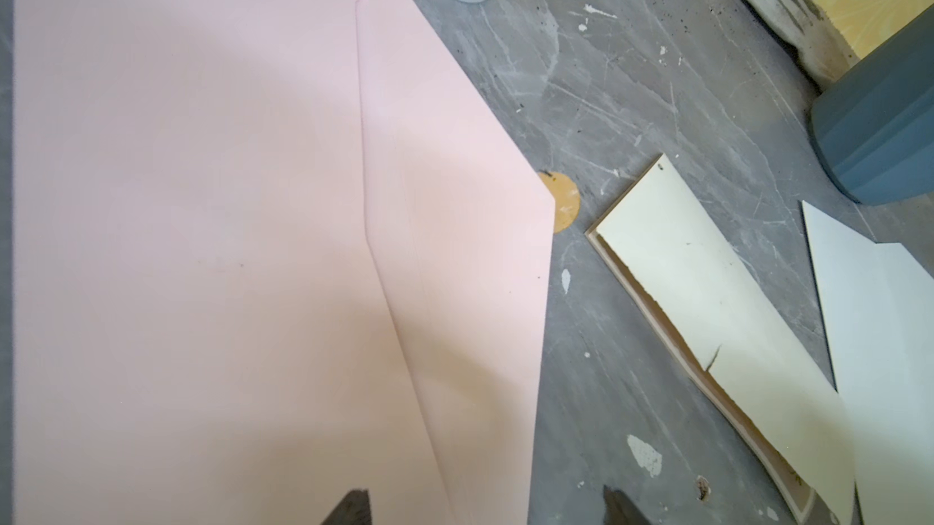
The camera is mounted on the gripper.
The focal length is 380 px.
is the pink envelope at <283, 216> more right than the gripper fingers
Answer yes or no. No.
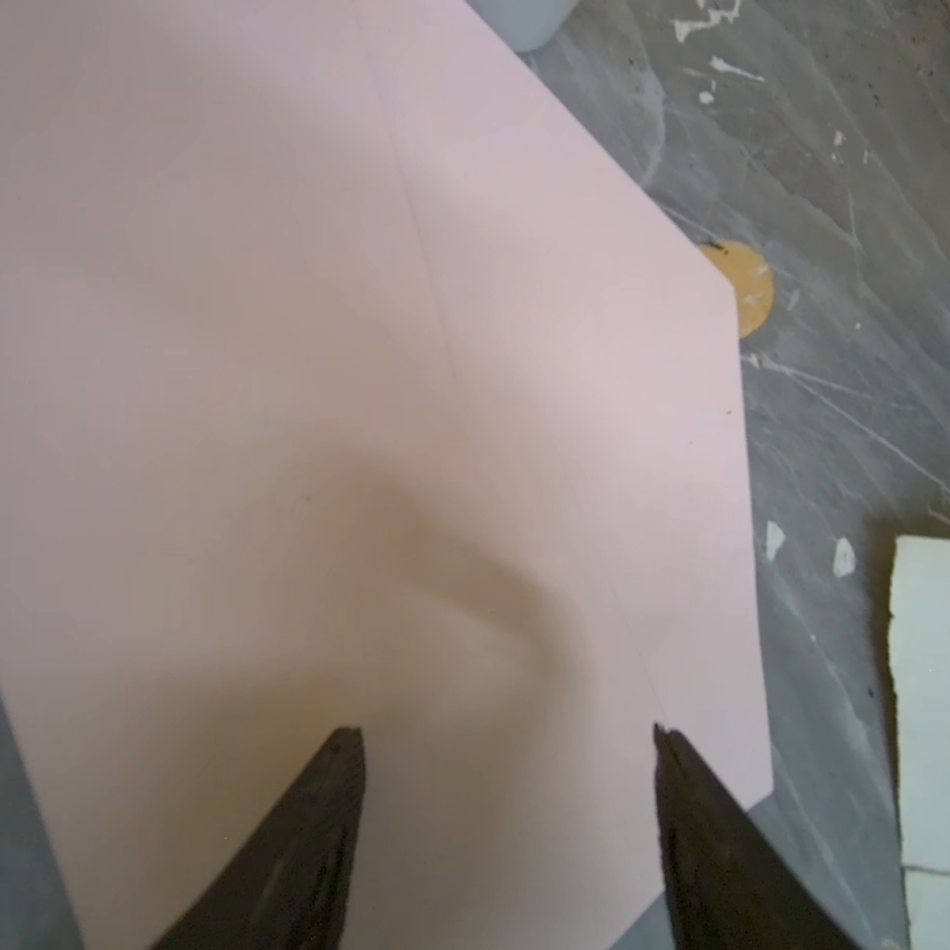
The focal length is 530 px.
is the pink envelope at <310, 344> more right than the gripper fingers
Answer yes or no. No.
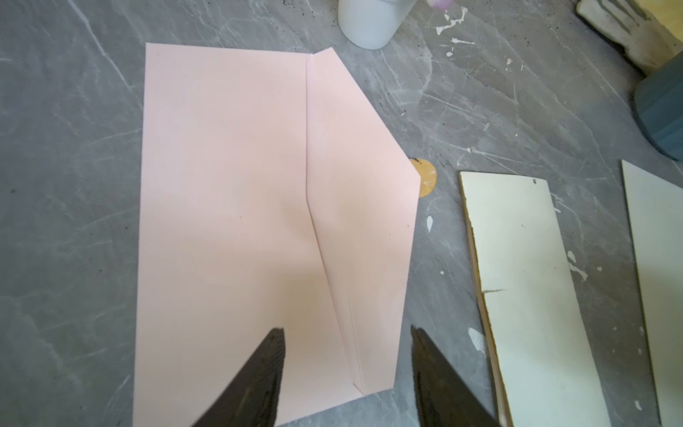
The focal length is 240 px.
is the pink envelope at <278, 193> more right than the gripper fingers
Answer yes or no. No.
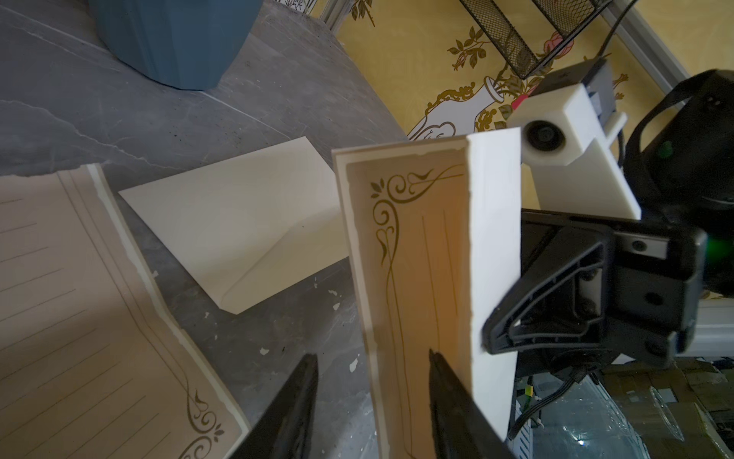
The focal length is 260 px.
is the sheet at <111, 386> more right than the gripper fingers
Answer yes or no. No.
